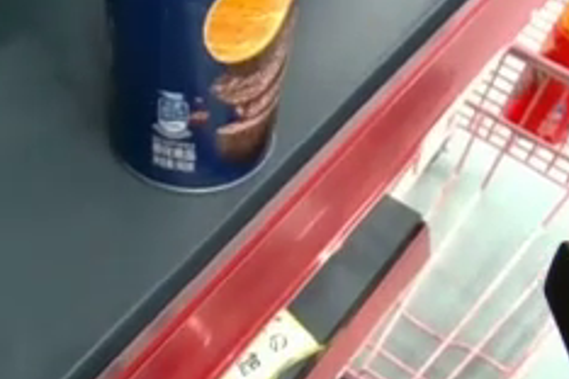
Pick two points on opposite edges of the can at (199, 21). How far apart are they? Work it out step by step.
Actual size ≈ 6.1 cm
Edges: (108, 21), (293, 21)
Size in the image = 293 - 108 = 185 px
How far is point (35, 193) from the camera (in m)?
0.307
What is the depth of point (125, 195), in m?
0.308
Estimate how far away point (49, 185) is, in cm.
30.8
